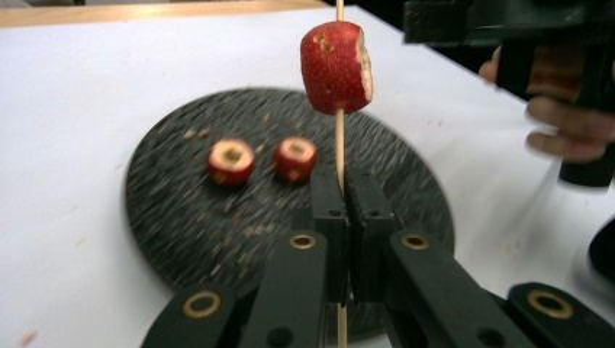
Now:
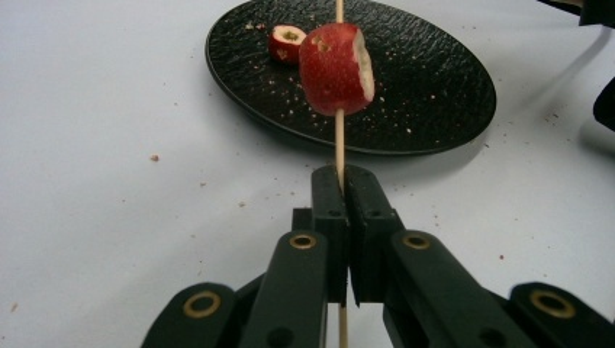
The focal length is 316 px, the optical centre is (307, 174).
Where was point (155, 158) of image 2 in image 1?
[28, 338]
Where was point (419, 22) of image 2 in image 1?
[380, 127]
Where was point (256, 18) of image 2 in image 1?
[199, 122]
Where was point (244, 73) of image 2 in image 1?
[169, 207]
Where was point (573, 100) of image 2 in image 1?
[534, 222]
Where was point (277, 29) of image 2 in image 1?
[218, 147]
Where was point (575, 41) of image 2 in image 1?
hidden
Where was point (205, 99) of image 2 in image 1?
[120, 232]
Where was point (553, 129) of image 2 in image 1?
[514, 264]
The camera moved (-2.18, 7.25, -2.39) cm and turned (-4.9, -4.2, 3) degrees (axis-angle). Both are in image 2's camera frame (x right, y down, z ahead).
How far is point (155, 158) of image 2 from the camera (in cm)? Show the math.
Same point in image 1: (28, 338)
Lens distortion: small
With the camera's turn undone = (28, 338) rotated by (4.9, 4.2, -3) degrees = (84, 309)
Parallax in y = 309 − 158 = 151 px
Pixels from centre = 309 − 174 = 135 px
Depth = (focal length × move down − pixels from centre × move ahead) / parallax = (316 × 7.25 − 135 × (-2.39)) / 151 = (2291 − (-322.65)) / 151 = 2613.65 / 151 = 17.3 cm
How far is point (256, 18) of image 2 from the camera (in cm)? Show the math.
Same point in image 1: (199, 122)
Lens distortion: small
With the camera's turn undone = (199, 122) rotated by (4.9, 4.2, -3) degrees = (219, 100)
Parallax in y = 100 − 18 = 82 px
Pixels from centre = 100 − 174 = -74 px
Depth = (focal length × move down − pixels from centre × move ahead) / parallax = (316 × 7.25 − (-74) × (-2.39)) / 82 = (2291 − 176.86) / 82 = 2114.14 / 82 = 25.8 cm
